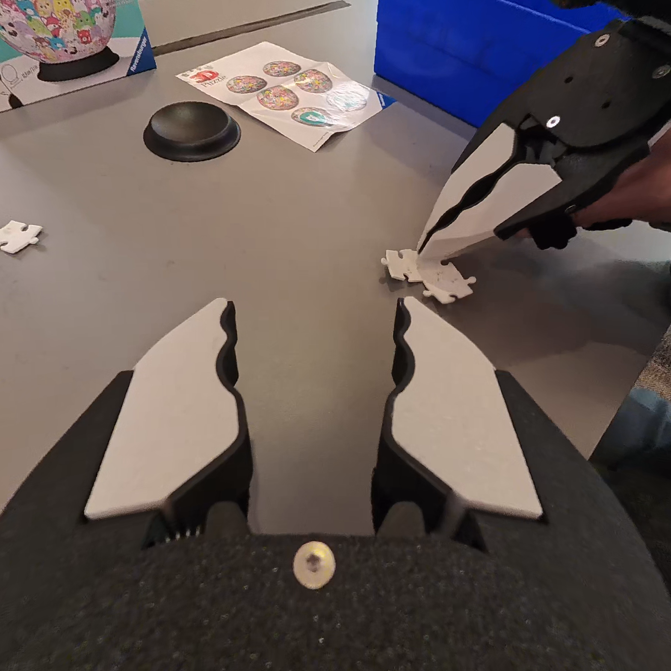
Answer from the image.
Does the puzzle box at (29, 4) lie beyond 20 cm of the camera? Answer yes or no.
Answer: yes
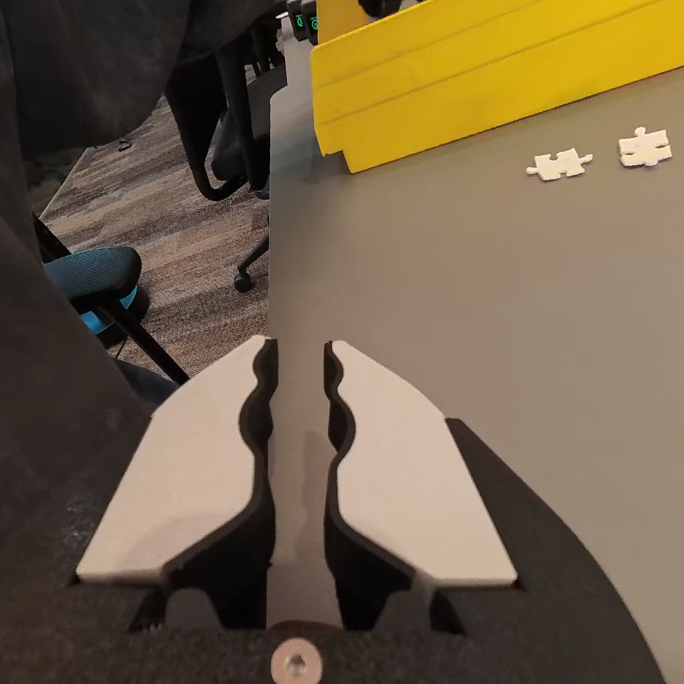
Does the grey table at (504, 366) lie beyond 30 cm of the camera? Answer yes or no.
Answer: no
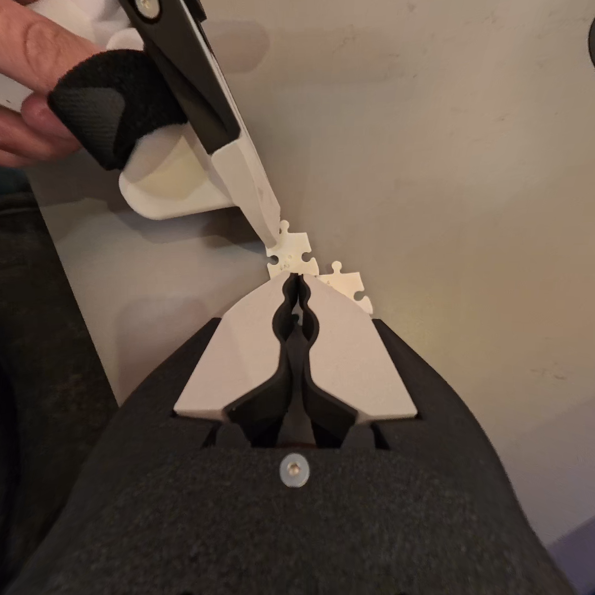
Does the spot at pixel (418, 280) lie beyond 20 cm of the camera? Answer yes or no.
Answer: no
